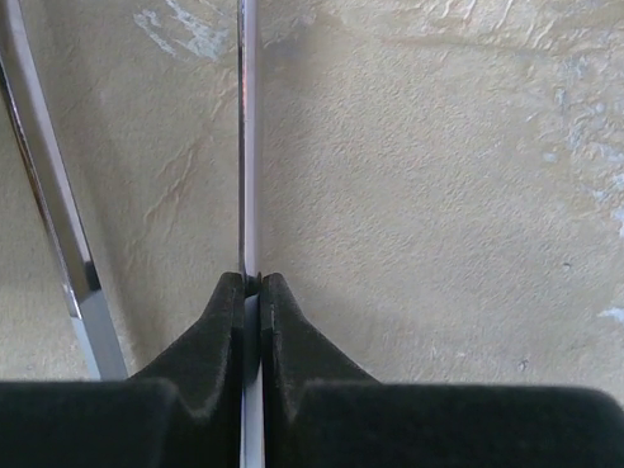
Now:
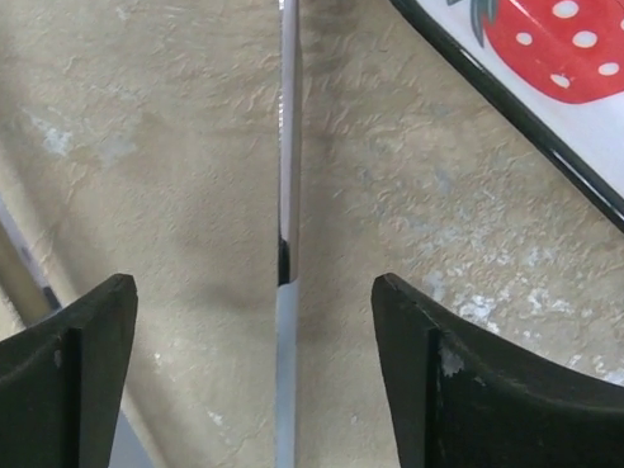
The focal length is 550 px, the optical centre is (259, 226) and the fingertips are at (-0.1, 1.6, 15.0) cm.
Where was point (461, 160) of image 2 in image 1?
out of view
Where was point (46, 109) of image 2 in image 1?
[197, 2]
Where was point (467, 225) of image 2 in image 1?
out of view
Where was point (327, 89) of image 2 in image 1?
out of view
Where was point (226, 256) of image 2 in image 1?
[399, 185]
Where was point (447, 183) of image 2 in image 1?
out of view
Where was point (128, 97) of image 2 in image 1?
out of view
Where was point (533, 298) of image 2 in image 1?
out of view
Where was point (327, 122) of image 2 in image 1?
[529, 35]
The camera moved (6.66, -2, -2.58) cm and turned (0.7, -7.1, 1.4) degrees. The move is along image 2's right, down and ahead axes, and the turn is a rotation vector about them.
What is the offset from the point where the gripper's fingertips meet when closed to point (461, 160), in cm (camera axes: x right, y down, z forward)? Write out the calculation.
In image 1: out of view, so can't triangulate
Depth: about 15.5 cm
Right of the camera = (x - centre x) * depth / focal length = (461 - 259) * 15.5 / 550 = 5.7 cm
Down from the camera = (y - centre y) * depth / focal length = (160 - 226) * 15.5 / 550 = -1.9 cm
Offset = (right, down, depth) - fingertips = (5.7, -1.9, 15.5) - (-0.1, 1.6, 15.0) = (5.8, -3.5, 0.5) cm
Would closing now pinch that exact spot? no
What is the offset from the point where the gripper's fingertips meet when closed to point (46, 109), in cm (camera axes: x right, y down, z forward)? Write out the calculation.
In image 1: (197, 2)
Lens distortion: small
With the camera's turn undone = (197, 2) rotated by (-0.7, 7.1, -1.4) degrees = (260, 12)
Disparity in x = 260 - 46 = 214 px
Pixels from centre = 260 - 259 = 1 px
Depth = (focal length * move right - pixels from centre * move ahead) / disparity = (550 * 6.66 - 1 * (-2.58)) / 214 = (3663 - (-2.58)) / 214 = 3665.58 / 214 = 17.1 cm
Right of the camera = (x - centre x) * depth / focal length = (46 - 259) * 17.1 / 550 = -6.6 cm
Down from the camera = (y - centre y) * depth / focal length = (109 - 226) * 17.1 / 550 = -3.6 cm
Offset = (right, down, depth) - fingertips = (-6.6, -3.6, 17.1) - (-0.1, 1.6, 15.0) = (-6.5, -5.2, 2.1) cm
Would closing now pinch that exact spot? no
